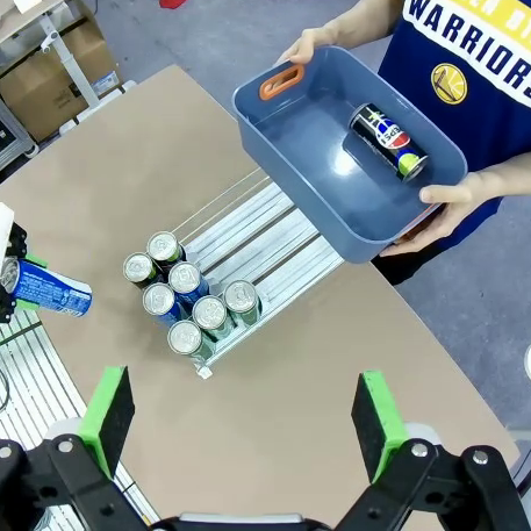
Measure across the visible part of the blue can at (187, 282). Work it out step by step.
Actual size ≈ 4.9 cm
Edges: (175, 292), (200, 273)
Apparent size = √((200 - 175)² + (292 - 273)²) = 31 px
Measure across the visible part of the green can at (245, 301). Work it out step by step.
Actual size ≈ 4.9 cm
Edges: (229, 310), (258, 295)
Apparent size = √((258 - 229)² + (310 - 295)²) = 33 px
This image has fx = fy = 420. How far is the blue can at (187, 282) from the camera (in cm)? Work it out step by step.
Depth = focal length · actual size / apparent size = 420 · 4.9 / 31 = 66.4 cm
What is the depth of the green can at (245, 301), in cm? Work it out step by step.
Depth = focal length · actual size / apparent size = 420 · 4.9 / 33 = 62.4 cm
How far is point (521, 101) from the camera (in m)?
0.449
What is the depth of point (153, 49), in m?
2.176
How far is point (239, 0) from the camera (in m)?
2.246
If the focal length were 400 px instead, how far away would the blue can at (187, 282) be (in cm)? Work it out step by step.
Depth = focal length · actual size / apparent size = 400 · 4.9 / 31 = 63.2 cm
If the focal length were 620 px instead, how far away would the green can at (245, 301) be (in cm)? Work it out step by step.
Depth = focal length · actual size / apparent size = 620 · 4.9 / 33 = 92.1 cm
